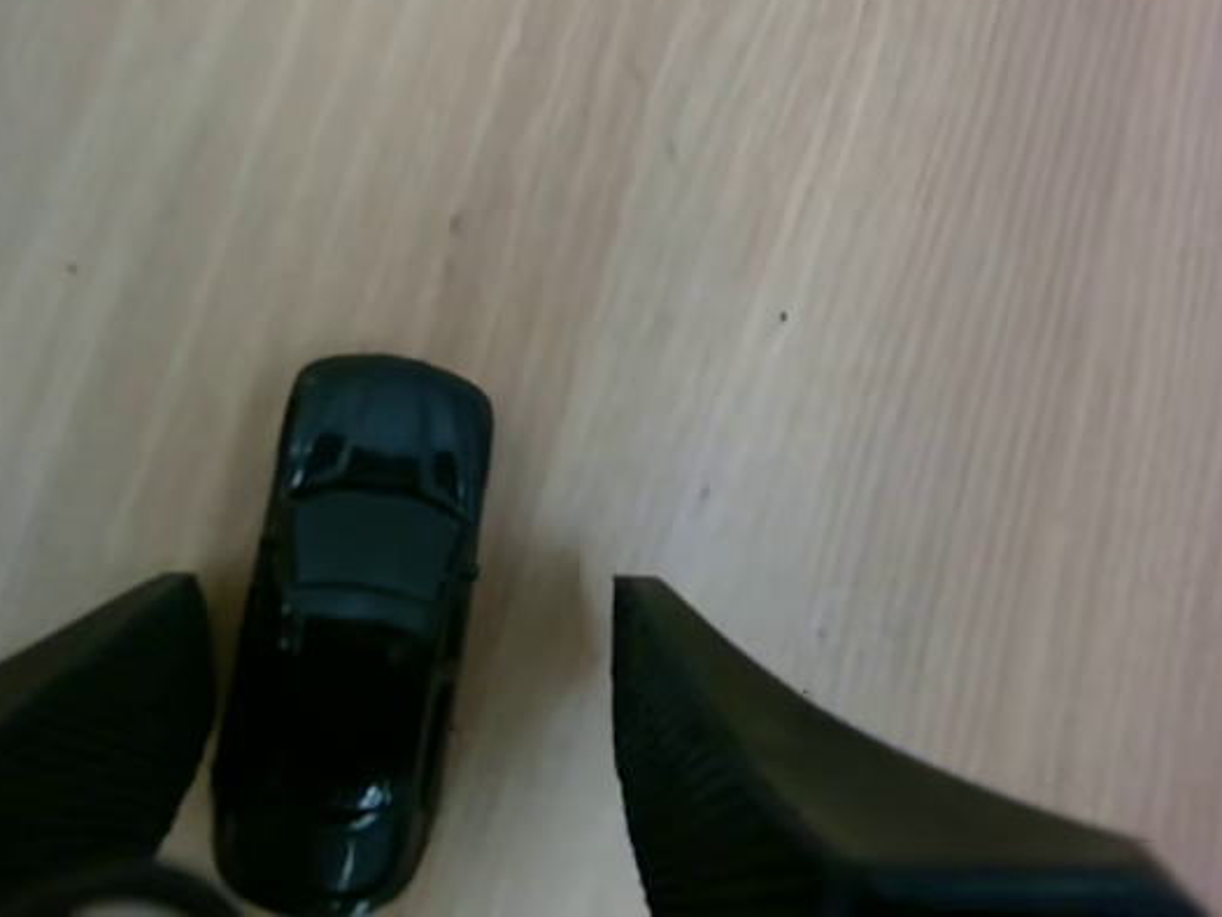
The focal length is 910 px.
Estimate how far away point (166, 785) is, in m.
0.108
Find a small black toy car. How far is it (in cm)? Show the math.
Pixel: (361, 594)
Edge pixels: (245, 617), (460, 658)
Apparent size = √((460 - 245)² + (658 - 617)²) = 219 px
True size ≈ 2.7 cm
Distance from the camera = focal length · true size / apparent size = 910 · 2.7 / 219 = 11.2 cm
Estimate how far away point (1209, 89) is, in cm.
16.0
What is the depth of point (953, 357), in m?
0.147
